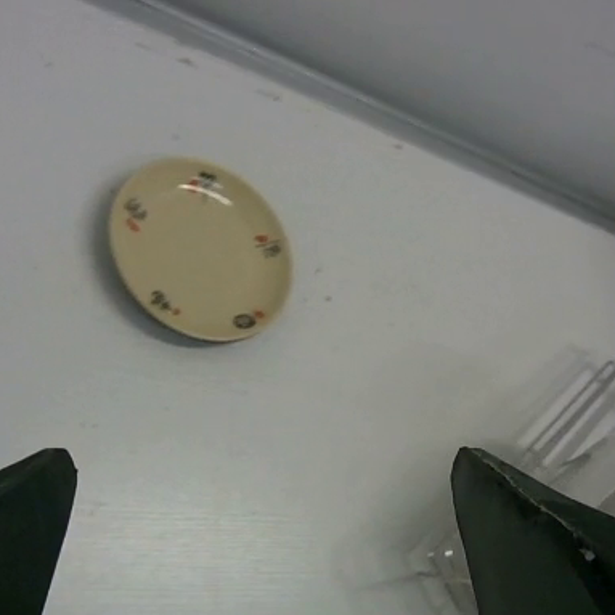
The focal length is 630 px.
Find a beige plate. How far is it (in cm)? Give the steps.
Location: (199, 243)
Endpoints: (137, 174), (264, 327)
Size in pixels = sqrt((264 - 137)**2 + (327 - 174)**2) = 199 px
Actual size ~ 14.7 cm
Depth = focal length * actual size / size in pixels = 630 * 14.7 / 199 = 46.5 cm
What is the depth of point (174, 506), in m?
0.431
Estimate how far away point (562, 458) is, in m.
0.646
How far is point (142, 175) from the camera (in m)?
0.464
